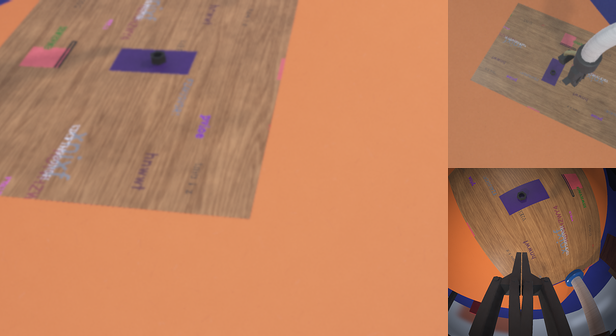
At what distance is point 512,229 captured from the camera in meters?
0.17

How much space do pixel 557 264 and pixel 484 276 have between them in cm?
27.4

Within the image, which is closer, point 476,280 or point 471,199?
point 471,199

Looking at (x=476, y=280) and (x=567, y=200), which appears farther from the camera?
(x=476, y=280)

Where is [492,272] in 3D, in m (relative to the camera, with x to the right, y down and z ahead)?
(-0.138, 0.071, 0.231)

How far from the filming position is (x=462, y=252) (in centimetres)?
18.3

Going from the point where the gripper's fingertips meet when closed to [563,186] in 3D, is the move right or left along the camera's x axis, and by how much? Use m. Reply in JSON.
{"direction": "right", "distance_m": 0.104}

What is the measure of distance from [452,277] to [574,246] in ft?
1.98

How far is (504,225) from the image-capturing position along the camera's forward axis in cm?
16.8

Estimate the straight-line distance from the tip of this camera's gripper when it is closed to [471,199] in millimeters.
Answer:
205

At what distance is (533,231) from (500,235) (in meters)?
0.09

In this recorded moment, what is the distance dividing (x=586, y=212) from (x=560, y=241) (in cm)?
13.3

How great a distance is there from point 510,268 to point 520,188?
0.23 m

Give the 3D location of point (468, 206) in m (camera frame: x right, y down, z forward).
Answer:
(-0.166, -0.128, 0.124)

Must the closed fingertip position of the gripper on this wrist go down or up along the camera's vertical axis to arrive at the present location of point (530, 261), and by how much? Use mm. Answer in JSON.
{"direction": "down", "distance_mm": 20}

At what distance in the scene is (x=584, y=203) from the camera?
15.6 centimetres

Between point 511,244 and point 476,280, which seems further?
point 476,280

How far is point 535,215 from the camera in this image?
0.17m

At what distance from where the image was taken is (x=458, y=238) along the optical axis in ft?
0.52

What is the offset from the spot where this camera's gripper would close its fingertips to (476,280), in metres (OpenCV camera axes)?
(-0.219, 0.115, 0.142)

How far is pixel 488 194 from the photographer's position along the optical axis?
12.4cm

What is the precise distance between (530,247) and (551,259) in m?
0.08

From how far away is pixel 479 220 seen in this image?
15.1 centimetres

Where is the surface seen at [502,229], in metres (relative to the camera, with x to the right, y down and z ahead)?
(-0.073, -0.058, 0.172)

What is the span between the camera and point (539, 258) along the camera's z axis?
222mm
